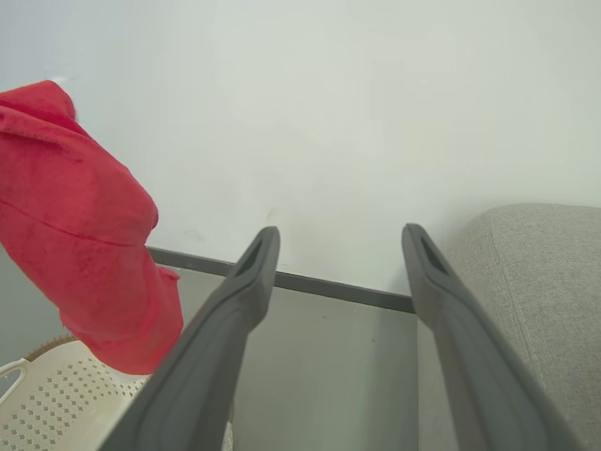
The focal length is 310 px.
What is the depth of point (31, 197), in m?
0.200
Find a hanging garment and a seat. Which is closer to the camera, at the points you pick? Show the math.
Hanging garment: at (74, 232), depth: about 21.5 cm
Seat: at (581, 262), depth: about 25.1 cm
Depths: 21.5 < 25.1
Answer: hanging garment
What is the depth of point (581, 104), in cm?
32.4
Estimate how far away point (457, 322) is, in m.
0.069
